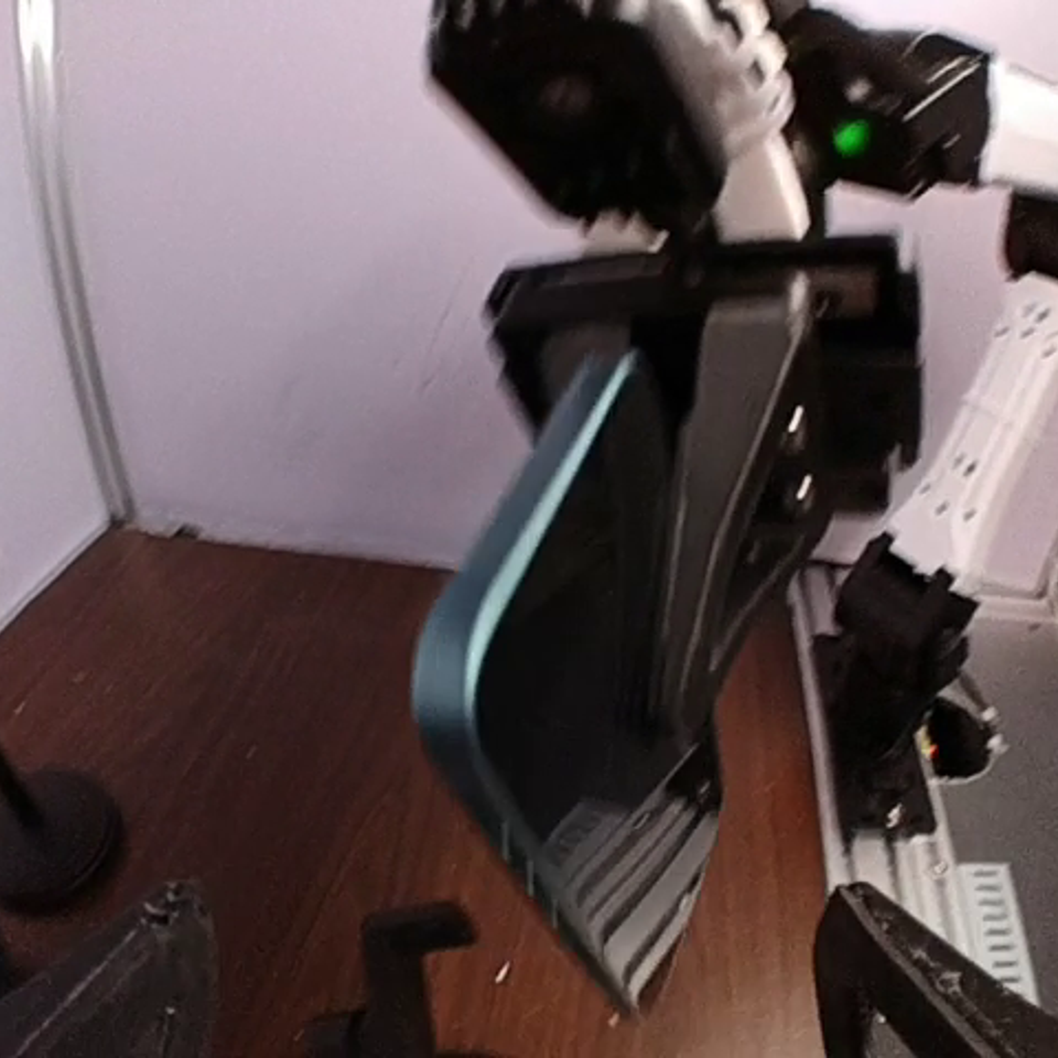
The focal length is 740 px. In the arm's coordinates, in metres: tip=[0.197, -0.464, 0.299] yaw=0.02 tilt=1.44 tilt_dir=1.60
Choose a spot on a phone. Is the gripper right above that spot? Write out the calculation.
Phone: at (536, 660)
Going straight down, the gripper lands at: (516, 936)
Gap right in the image ≈ 0.003 m
Gap up in the image ≈ 0.015 m
Image right, in the arm's axes = (cos(yaw), sin(yaw)) = (cos(0.02), sin(0.02)) = (1.000, 0.020)
Image up, in the arm's axes = (-sin(yaw), cos(yaw)) = (-0.020, 1.000)
Move = gap right × image right + gap up × image up = 0.003 × (1.000, 0.020) + 0.015 × (-0.020, 1.000) = (0.003, 0.015) m
New position = tip + move = (0.197, -0.464) + (0.003, 0.015) = (0.200, -0.449) m
Length of the move = √(0.003² + 0.015²) = 0.015 m
Lined up (within 0.02 m)? 0.015 < 0.02, so yes
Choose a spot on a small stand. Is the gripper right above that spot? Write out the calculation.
Small stand: at (45, 838)
Going straight down, the gripper lands at: (516, 936)
Gap right in the image ≈ -0.305 m
Gap up in the image ≈ 0.177 m
Image right, in the arm's axes = (cos(yaw), sin(yaw)) = (cos(0.02), sin(0.02)) = (1.000, 0.020)
Image up, in the arm's axes = (-sin(yaw), cos(yaw)) = (-0.020, 1.000)
Move = gap right × image right + gap up × image up = -0.305 × (1.000, 0.020) + 0.177 × (-0.020, 1.000) = (-0.309, 0.171) m
New position = tip + move = (0.197, -0.464) + (-0.309, 0.171) = (-0.112, -0.293) m
Length of the move = √((-0.309)² + 0.171²) = 0.353 m
Lined up (within 0.02 m)? 0.353 ≥ 0.02, so no
